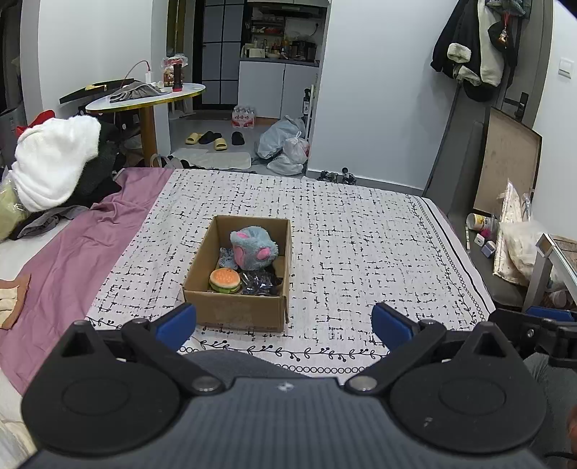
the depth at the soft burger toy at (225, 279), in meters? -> around 0.470 meters
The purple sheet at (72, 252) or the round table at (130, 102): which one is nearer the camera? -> the purple sheet
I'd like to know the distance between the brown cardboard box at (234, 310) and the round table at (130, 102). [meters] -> around 0.884 meters
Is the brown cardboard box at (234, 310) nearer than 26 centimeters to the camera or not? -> no
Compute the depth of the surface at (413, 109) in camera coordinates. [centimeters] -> around 144.3 centimeters
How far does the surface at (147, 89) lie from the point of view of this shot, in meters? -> around 0.824 meters
